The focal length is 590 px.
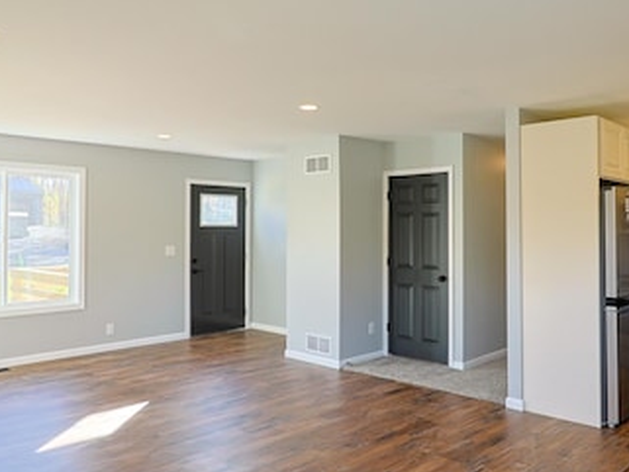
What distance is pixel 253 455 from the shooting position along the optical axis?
388cm

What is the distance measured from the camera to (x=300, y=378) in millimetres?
5838

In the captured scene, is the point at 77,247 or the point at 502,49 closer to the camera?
the point at 502,49

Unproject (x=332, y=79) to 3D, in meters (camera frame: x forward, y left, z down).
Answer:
(3.81, -0.12, -1.03)

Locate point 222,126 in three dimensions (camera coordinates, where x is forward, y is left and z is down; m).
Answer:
(5.66, 0.87, -1.05)

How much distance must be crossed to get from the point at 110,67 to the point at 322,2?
168 cm

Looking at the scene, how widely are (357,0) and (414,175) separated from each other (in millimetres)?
4118

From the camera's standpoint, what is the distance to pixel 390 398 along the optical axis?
5.09 metres

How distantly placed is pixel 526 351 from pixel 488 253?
6.07 feet

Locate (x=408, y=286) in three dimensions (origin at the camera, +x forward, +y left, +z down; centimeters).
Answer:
(657, -107, 57)

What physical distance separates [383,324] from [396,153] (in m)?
1.98

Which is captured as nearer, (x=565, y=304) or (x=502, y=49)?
(x=502, y=49)

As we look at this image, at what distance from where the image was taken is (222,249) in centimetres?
842

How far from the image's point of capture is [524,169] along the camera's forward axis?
15.0ft

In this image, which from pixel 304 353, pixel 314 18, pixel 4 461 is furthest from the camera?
pixel 304 353

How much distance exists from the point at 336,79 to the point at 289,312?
12.0ft

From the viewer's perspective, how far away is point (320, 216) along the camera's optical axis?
21.4ft

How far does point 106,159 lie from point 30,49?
404 cm

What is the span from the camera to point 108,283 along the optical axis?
7.28 m

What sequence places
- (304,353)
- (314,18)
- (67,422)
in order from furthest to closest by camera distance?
(304,353)
(67,422)
(314,18)

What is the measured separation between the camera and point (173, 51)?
327cm

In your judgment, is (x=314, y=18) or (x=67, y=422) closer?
(x=314, y=18)

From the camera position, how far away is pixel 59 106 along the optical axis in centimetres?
486
